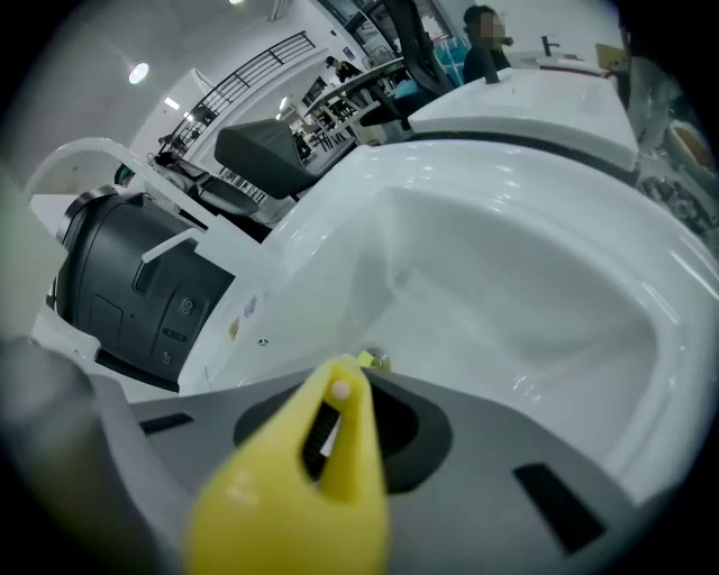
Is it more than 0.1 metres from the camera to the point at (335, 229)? Yes.
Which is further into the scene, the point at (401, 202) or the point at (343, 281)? The point at (343, 281).
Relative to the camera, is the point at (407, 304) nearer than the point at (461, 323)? No.
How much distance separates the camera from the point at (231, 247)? 0.176 metres.
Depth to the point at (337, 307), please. 0.262 metres.
